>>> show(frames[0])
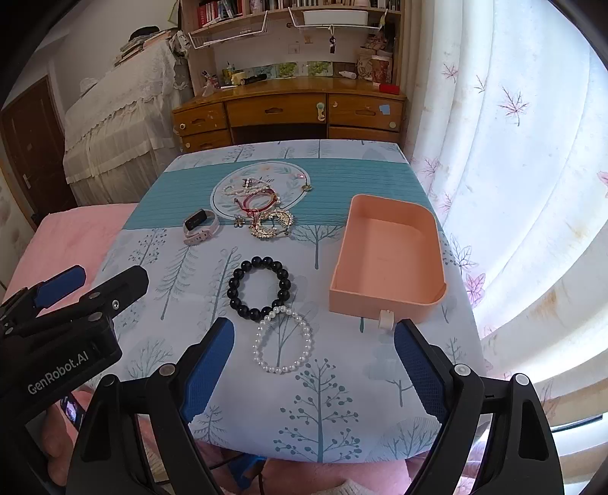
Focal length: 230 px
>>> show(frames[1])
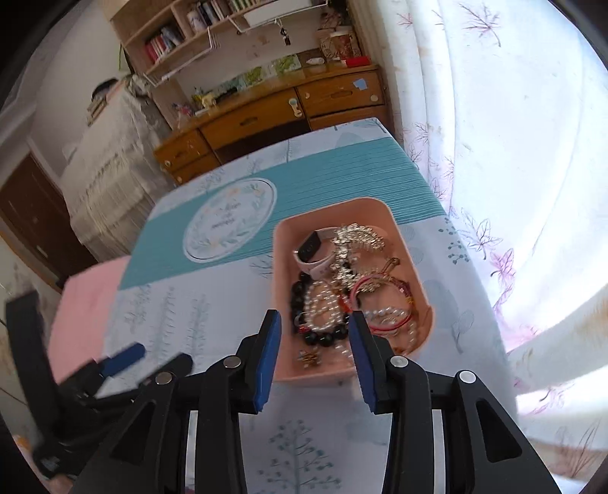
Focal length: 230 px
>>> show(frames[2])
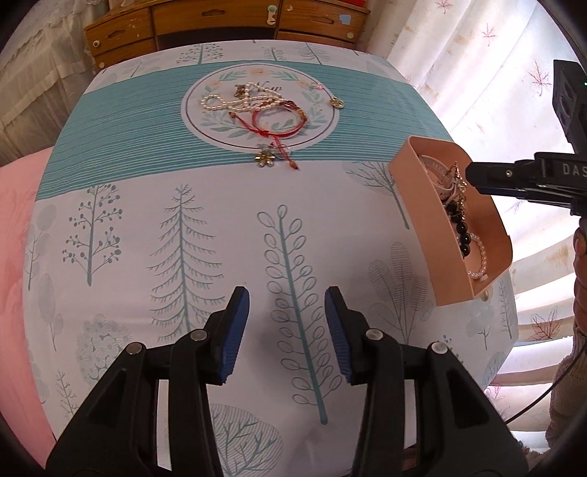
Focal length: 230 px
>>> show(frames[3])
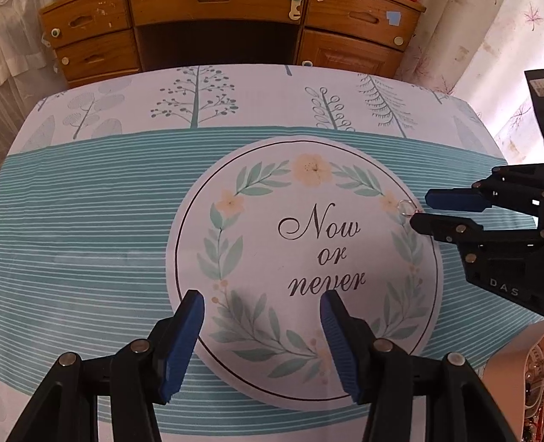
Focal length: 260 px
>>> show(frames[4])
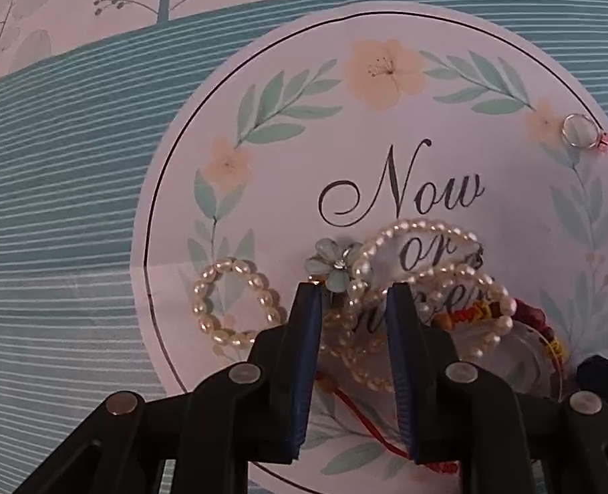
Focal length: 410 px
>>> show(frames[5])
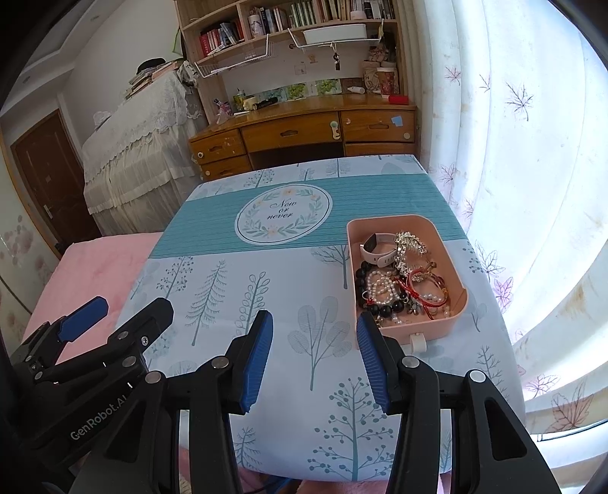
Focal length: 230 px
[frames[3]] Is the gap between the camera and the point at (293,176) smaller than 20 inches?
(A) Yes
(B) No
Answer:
(A) Yes
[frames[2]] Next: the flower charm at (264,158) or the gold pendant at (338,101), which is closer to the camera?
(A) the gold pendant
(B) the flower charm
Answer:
(B) the flower charm
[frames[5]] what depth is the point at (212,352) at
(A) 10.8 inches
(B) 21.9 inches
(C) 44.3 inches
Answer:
(A) 10.8 inches
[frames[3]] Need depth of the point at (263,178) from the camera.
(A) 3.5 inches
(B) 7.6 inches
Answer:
(B) 7.6 inches
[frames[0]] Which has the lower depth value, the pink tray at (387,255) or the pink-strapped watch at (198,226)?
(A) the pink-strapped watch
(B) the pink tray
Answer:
(B) the pink tray
